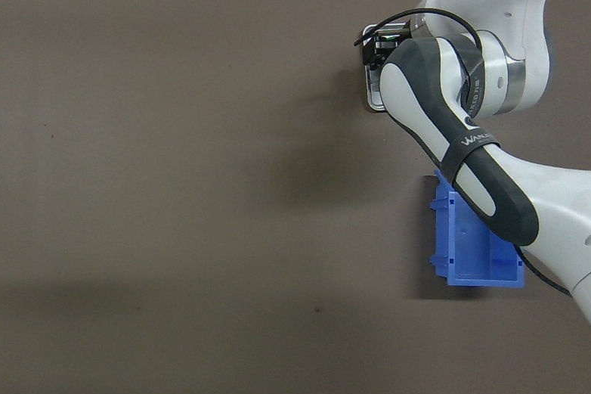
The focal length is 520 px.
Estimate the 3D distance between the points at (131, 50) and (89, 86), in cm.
9.3
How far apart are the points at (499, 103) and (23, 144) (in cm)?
69.4
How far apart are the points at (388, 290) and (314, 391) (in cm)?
20.1
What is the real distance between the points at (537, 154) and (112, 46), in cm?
73.1
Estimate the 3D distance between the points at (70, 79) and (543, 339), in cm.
88.9
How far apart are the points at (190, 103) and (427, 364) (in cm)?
57.5
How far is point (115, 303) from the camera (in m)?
0.84
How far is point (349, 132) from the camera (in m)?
0.86
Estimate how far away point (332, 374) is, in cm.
82.8
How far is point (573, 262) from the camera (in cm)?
43.3
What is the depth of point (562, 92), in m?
0.87
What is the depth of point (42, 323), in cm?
83.6
